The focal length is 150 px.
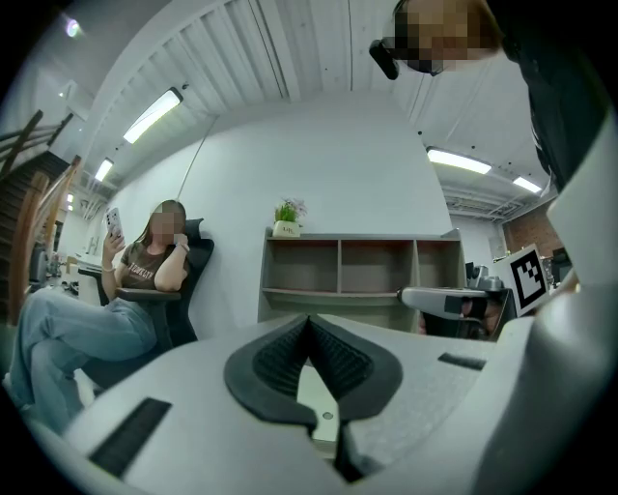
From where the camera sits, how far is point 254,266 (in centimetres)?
72.8

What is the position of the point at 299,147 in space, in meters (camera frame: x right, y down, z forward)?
(-0.062, -0.695, 0.914)

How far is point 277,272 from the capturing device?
702mm

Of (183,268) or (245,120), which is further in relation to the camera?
(245,120)

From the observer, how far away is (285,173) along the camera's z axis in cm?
86.3

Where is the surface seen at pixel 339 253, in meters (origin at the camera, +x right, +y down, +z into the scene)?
(0.118, 0.031, 0.550)

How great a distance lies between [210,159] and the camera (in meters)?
1.06

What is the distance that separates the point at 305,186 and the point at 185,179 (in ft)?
3.90

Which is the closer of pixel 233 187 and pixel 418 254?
pixel 418 254

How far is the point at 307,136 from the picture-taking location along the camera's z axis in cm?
93.9

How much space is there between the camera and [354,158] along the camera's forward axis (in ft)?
2.70

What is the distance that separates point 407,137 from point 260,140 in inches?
45.79

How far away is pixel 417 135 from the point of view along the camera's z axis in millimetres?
822

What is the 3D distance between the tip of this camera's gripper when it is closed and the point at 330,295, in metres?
0.43

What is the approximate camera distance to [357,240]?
1.830 feet

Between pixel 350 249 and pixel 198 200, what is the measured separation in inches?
44.76

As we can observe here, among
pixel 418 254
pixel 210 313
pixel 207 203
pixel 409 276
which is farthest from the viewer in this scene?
pixel 207 203

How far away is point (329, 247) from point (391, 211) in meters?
0.39

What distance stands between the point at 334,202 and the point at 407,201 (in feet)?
1.36

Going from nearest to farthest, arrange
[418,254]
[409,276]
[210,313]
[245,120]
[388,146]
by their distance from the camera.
[409,276], [418,254], [210,313], [388,146], [245,120]

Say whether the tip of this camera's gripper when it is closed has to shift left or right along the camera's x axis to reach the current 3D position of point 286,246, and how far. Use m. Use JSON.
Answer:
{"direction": "left", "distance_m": 0.118}

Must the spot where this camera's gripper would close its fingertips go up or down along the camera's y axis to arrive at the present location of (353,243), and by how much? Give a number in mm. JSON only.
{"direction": "up", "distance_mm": 65}

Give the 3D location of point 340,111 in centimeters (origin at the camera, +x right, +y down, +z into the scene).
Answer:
(27.8, -117.6, 99.4)

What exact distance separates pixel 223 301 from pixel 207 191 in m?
0.81

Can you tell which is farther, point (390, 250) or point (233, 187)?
point (233, 187)

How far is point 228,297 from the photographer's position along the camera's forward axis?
0.71m

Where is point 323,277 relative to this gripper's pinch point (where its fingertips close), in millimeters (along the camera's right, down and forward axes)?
(63, 96, 554)
